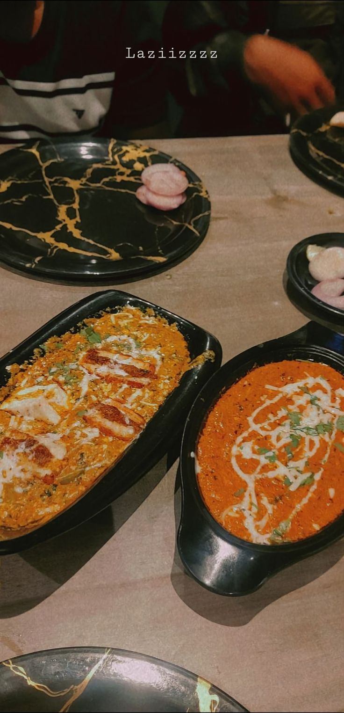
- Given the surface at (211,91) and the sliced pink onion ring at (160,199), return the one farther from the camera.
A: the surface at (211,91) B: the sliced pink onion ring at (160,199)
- A
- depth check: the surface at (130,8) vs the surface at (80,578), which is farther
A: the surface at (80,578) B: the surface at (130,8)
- B
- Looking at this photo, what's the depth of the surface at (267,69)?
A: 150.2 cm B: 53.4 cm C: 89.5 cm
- C
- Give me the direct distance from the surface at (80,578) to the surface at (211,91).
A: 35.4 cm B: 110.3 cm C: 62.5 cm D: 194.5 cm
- C
